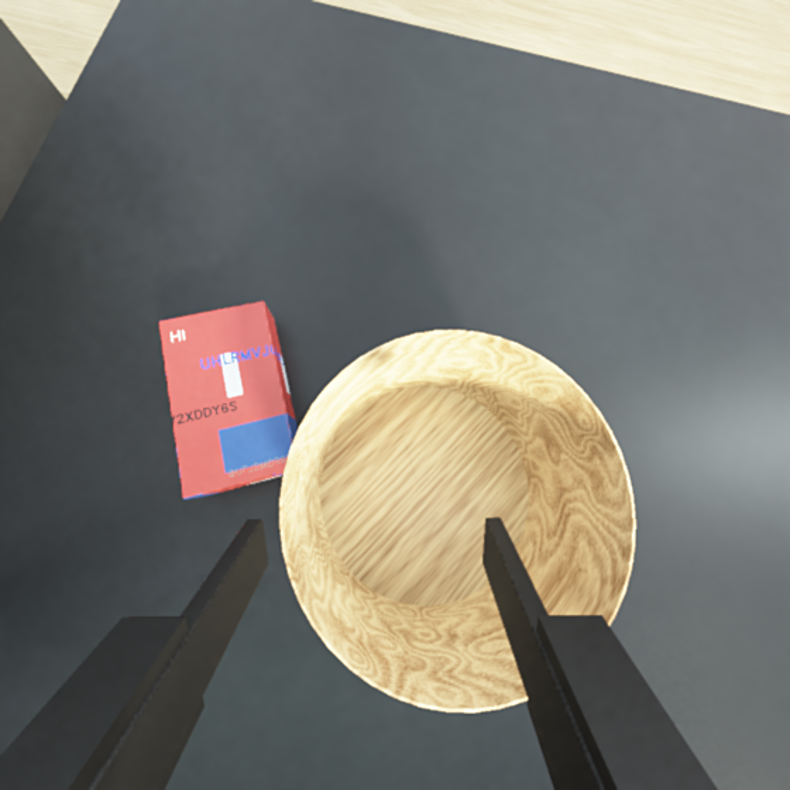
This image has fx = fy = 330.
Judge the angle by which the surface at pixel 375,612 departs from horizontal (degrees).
87°
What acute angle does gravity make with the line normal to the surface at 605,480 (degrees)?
88°
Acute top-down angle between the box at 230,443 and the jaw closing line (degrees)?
75°
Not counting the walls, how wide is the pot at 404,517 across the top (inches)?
7.0 in
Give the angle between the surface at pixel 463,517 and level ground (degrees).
0°
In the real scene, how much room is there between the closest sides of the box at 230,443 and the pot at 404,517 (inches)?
0.5 in
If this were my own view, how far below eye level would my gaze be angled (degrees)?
76°
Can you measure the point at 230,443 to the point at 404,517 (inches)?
5.5 in
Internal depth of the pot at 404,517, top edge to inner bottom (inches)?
4.0 in
